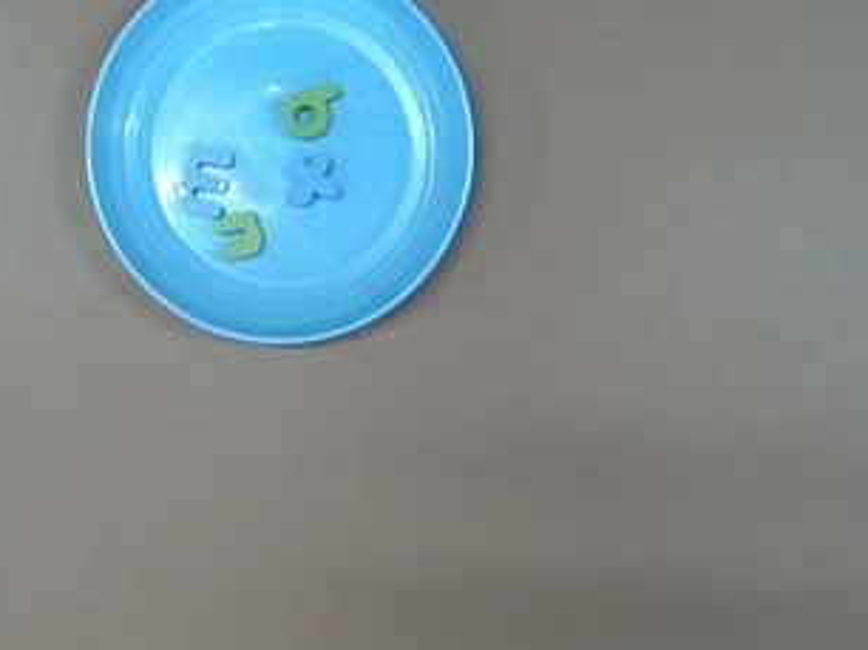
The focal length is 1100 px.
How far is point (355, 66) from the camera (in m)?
0.57
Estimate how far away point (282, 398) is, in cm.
60.1
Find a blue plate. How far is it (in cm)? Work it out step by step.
Location: (282, 117)
Edges: (89, 146), (472, 146)
Size in pixels = 472 - 89 = 383 px
Real size ≈ 19.8 cm
Depth = focal length × real size / size in pixels = 1100 × 19.8 / 383 = 56.9 cm
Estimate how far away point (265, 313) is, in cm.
58.1
